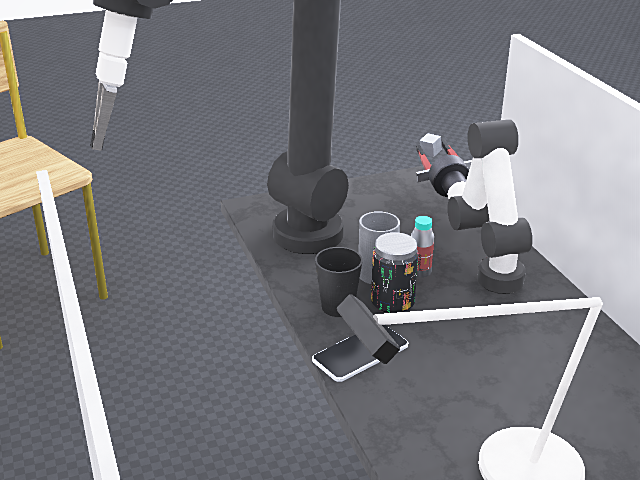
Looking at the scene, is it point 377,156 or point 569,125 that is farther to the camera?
point 377,156

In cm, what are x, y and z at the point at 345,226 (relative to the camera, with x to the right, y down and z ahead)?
(5.2, -2.7, 178.0)

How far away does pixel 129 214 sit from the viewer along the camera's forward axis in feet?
11.15

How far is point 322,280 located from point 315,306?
8.0 centimetres

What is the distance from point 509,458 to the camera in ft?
3.98

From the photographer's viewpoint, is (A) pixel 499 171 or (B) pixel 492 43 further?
(B) pixel 492 43

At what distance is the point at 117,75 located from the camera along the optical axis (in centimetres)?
122.9

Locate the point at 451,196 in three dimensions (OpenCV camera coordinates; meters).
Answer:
(0.253, -0.084, 1.687)

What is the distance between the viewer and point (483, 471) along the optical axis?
1199 millimetres

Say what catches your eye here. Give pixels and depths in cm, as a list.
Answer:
- phone [350,356]: 141.6 cm
- jar [394,272]: 147.7 cm

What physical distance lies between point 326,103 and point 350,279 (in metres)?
0.33

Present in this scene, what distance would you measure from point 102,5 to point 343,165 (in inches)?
102.34

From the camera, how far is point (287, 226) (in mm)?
1711

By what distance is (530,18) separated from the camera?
18.045 ft

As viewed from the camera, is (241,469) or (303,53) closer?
(303,53)

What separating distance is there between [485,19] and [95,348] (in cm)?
369.5

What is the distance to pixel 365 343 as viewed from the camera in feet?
3.04

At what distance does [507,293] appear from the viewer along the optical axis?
5.184ft
